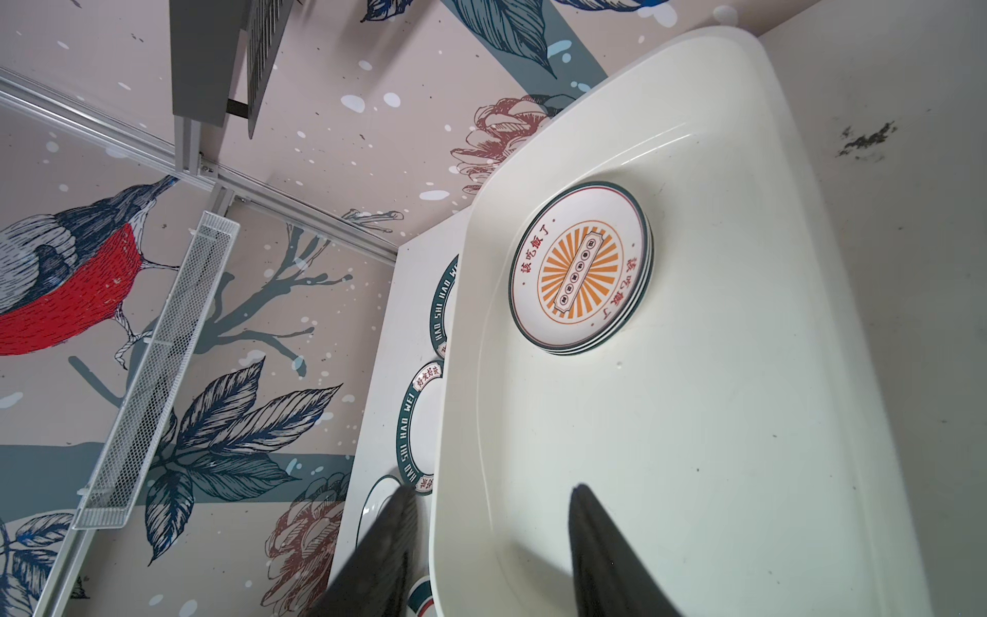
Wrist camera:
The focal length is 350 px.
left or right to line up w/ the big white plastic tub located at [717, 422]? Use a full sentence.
To reach the big white plastic tub located at [717, 422], the hand has to go right.
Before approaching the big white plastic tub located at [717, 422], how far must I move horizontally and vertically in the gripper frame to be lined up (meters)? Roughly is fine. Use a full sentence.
It's 0.17 m to the right and 0.10 m down in the gripper's frame.
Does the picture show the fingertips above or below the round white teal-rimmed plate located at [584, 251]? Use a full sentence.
The fingertips appear below the round white teal-rimmed plate located at [584, 251] in the picture.
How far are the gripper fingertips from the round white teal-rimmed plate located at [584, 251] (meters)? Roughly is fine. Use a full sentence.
The gap from the gripper tips to the round white teal-rimmed plate located at [584, 251] is around 0.32 m.
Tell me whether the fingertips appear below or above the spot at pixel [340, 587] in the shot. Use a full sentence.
In the shot, the fingertips are above the spot at pixel [340, 587].
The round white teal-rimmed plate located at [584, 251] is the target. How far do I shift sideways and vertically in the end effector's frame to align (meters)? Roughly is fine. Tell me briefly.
It's 0.11 m to the right and 0.04 m down.
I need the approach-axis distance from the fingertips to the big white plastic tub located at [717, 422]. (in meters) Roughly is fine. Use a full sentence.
The axial distance from the jaws to the big white plastic tub located at [717, 422] is 0.13 m.
